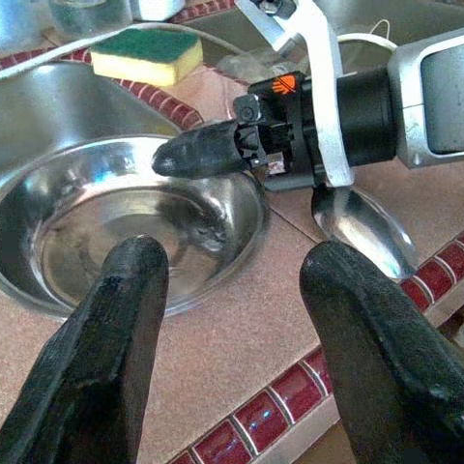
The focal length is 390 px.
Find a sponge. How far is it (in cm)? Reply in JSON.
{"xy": [155, 57], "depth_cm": 37.7}
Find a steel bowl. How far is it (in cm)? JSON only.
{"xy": [49, 227], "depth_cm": 25.8}
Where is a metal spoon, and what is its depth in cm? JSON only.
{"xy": [350, 217], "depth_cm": 22.5}
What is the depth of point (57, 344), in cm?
6.5
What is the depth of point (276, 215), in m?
0.24
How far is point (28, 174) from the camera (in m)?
0.25
